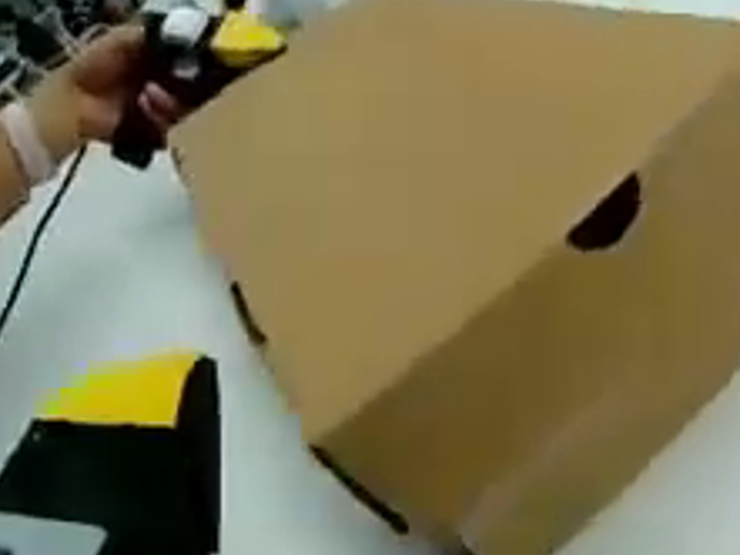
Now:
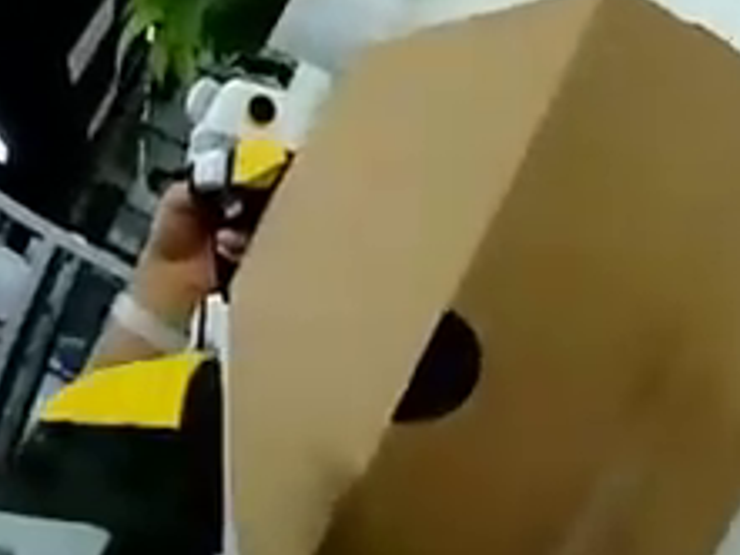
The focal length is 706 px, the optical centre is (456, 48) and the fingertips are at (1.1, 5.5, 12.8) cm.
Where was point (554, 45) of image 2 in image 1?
[721, 60]
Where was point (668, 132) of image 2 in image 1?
out of view
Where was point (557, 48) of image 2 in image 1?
[724, 52]
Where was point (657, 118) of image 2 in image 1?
out of view
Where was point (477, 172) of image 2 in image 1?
[627, 124]
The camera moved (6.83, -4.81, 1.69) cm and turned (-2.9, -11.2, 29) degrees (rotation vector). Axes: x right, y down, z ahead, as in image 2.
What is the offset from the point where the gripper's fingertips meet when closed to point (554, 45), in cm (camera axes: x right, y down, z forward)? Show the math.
Match in image 1: (721, 60)
Lens distortion: small
With the camera's turn undone = (721, 60) rotated by (2.9, 11.2, -29) degrees = (848, -155)
Parallax in x = 848 - 554 = 294 px
Pixels from centre = 848 - 456 = 392 px
Depth = (focal length * move right - pixels from centre * move ahead) / parallax = (706 * 6.83 - 392 * 1.69) / 294 = (4821.98 - 662.48) / 294 = 4159.5 / 294 = 14.1 cm
Right of the camera = (x - centre x) * depth / focal length = (554 - 456) * 14.1 / 706 = 2.0 cm
Down from the camera = (y - centre y) * depth / focal length = (45 - 48) * 14.1 / 706 = -0.1 cm
From the fingertips = (right, down, depth) - fingertips = (2.0, -0.1, 14.1) - (1.1, 5.5, 12.8) = (0.9, -5.6, 1.3) cm
If I closed now, would that point be between the fingertips? no
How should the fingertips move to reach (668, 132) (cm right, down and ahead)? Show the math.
Match in image 1: out of view, so can't triangulate
Depth ≈ 13.5 cm
Right of the camera ≈ 4.2 cm
Down from the camera ≈ 1.7 cm
From the fingertips = (right, down, depth) - fingertips = (4.2, 1.7, 13.5) - (1.1, 5.5, 12.8) = (3.1, -3.8, 0.7) cm
If I closed now, would that point be between the fingertips? no
